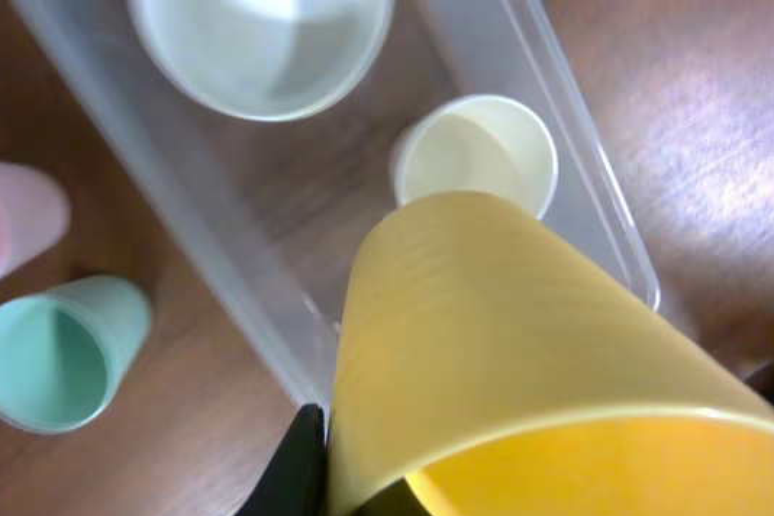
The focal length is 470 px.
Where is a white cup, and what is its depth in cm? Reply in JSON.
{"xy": [267, 58], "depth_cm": 26.9}
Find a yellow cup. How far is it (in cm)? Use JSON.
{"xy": [528, 397], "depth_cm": 6.0}
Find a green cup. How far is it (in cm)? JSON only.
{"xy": [57, 341], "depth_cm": 31.4}
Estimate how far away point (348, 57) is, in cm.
25.1
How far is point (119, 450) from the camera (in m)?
0.360
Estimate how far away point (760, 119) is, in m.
0.307
